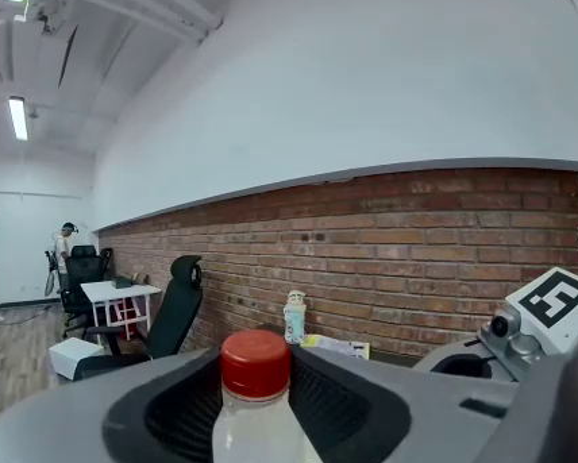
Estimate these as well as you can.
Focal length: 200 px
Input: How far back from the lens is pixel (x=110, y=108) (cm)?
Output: ~206.4 centimetres
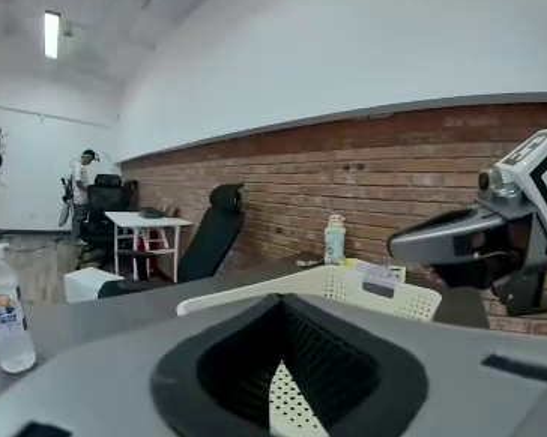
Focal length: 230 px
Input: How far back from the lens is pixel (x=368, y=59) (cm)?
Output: ~78.1 centimetres
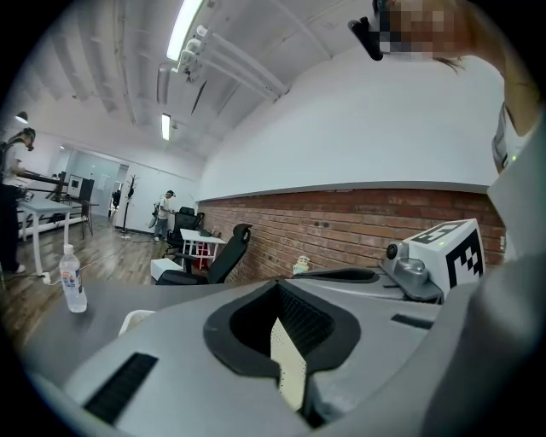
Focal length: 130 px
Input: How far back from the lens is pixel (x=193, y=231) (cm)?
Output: ~208.9 centimetres
